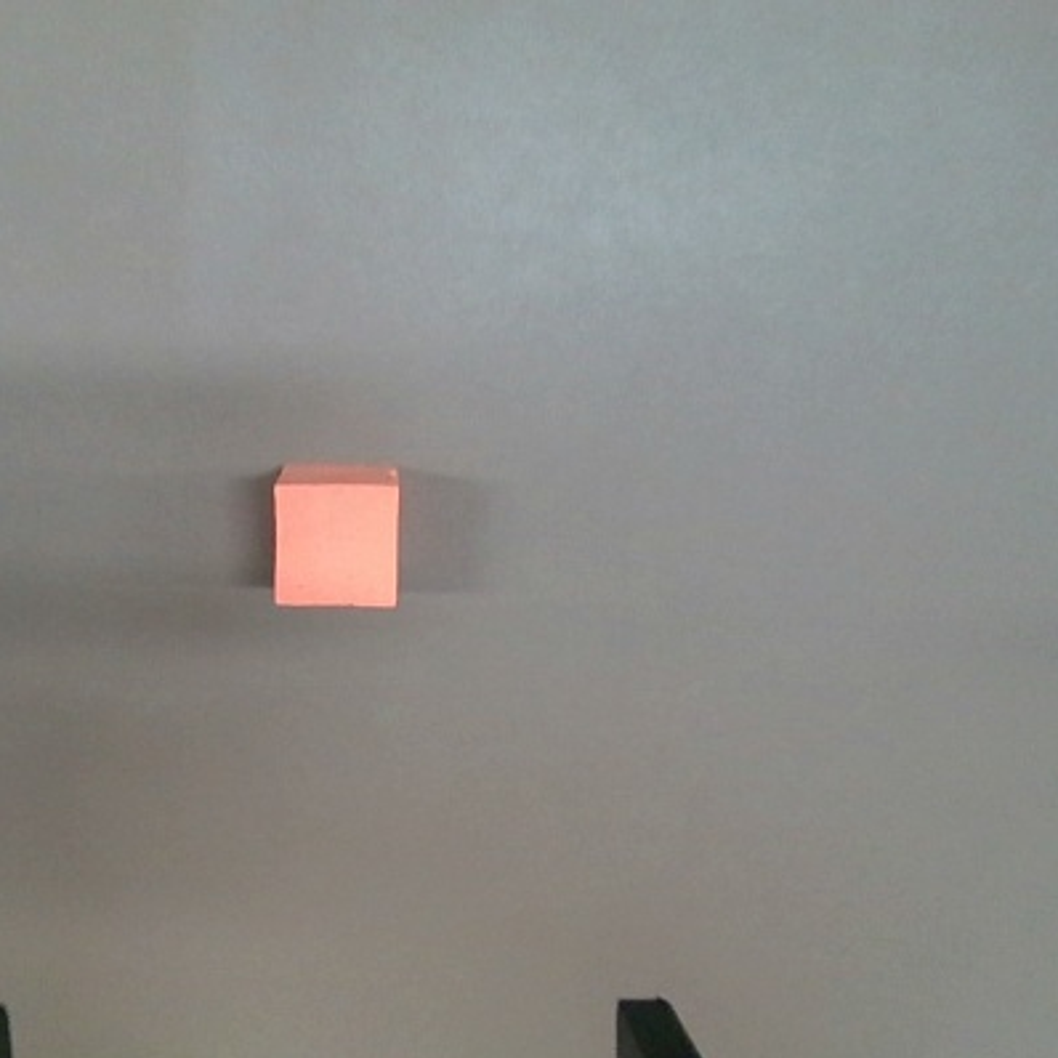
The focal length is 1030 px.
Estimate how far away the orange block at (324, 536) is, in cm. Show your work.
Physical span: about 5.6 cm
Endpoints: (277, 536), (397, 536)
Apparent span = 397 - 277 = 120 px
Depth = focal length * physical span / apparent span = 1030 * 5.6 / 120 = 48.1 cm
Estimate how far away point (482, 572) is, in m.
0.554
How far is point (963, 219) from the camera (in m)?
0.491
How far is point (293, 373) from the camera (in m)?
0.519
